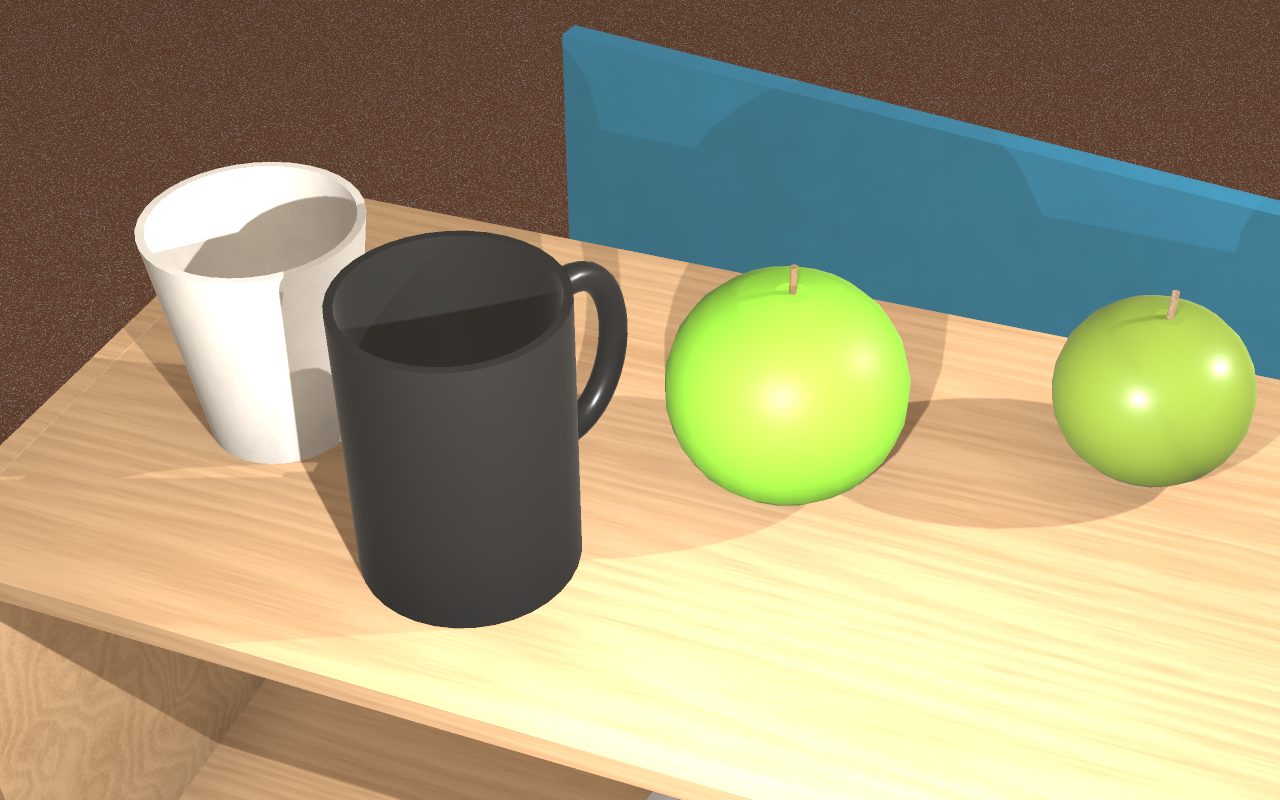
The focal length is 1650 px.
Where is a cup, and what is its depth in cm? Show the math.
Position in the image: (258, 320)
Edge pixels: (250, 163), (250, 461)
Size in the image = 461 − 163 = 298 px
Physical size ≈ 10.6 cm
Depth = focal length × physical size / size in the image = 1650 × 10.6 / 298 = 58.7 cm
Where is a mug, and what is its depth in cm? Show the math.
Position in the image: (471, 434)
Edge pixels: (462, 231), (519, 617)
Size in the image = √((519 − 462)² + (617 − 231)²) = 390 px
Physical size ≈ 12.4 cm
Depth = focal length × physical size / size in the image = 1650 × 12.4 / 390 = 52.5 cm
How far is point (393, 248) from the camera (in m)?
0.514
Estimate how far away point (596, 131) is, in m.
1.372
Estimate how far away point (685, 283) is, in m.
0.679
